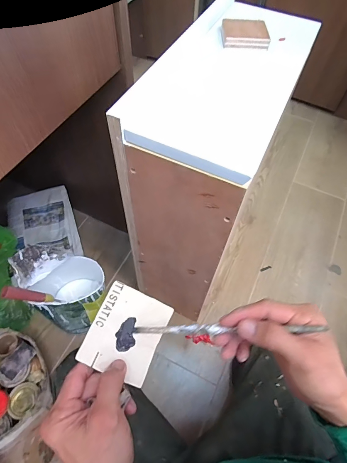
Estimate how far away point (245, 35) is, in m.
0.464
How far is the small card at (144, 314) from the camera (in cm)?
32.5
